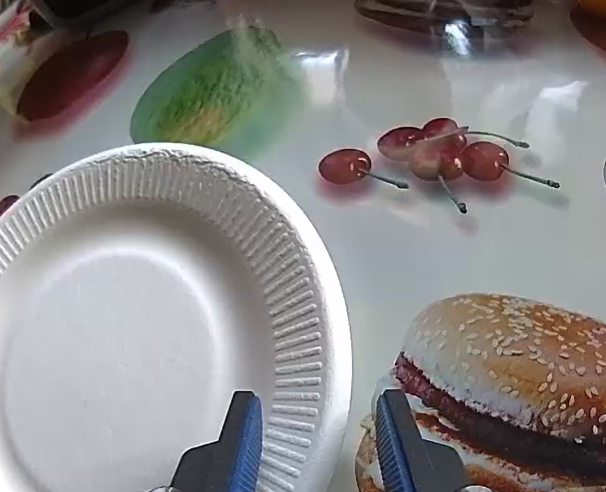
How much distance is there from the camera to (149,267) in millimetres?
170

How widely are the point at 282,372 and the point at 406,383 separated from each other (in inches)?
1.44

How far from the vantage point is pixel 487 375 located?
13.2 centimetres

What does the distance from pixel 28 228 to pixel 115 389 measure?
80 mm

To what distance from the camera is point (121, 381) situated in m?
0.15

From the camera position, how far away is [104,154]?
0.596 ft

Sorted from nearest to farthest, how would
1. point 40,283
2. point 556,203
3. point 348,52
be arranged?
1. point 556,203
2. point 40,283
3. point 348,52

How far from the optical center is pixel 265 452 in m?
0.12

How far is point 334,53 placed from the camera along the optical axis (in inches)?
8.59

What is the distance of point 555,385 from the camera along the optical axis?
0.13 m

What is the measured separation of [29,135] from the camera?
249mm

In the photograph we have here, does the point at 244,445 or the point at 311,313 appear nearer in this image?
the point at 244,445

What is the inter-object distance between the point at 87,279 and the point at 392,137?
12.9cm

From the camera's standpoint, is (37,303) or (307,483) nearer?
(307,483)

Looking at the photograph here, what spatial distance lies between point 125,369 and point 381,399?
0.292 ft

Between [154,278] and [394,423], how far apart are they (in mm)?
102

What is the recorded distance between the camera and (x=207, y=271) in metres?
0.16

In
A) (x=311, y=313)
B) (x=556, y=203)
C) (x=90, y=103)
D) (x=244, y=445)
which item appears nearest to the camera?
(x=244, y=445)

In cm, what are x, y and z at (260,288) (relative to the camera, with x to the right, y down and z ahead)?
(-1.3, 1.3, 15.0)

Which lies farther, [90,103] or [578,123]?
[90,103]

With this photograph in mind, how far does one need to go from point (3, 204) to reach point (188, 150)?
0.419 ft

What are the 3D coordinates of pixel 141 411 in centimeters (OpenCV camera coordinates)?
(-5.3, 5.3, 14.6)

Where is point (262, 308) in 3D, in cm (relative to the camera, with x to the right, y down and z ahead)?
(-1.2, 1.9, 14.7)
